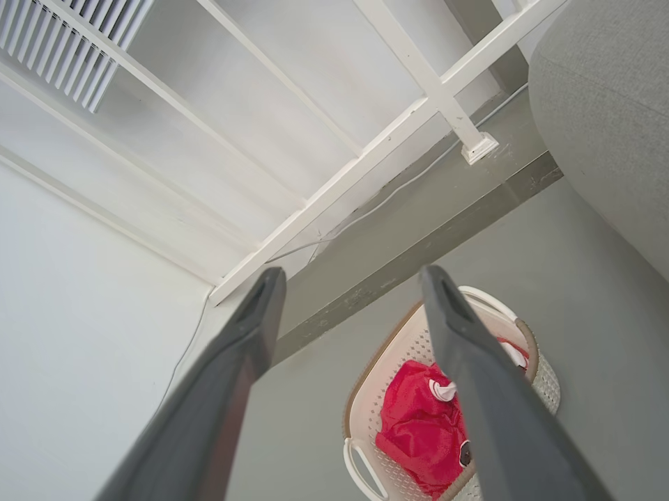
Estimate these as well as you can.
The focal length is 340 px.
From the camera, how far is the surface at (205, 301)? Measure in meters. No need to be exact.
1.05 meters.

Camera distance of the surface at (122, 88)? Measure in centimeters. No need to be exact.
90 centimeters.

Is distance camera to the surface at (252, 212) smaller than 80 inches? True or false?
True.

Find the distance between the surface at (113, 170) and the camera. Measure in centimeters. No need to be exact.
90 centimeters.

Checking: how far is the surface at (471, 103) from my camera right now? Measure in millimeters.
927 millimeters.

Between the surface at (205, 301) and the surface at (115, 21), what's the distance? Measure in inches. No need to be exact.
29 inches.

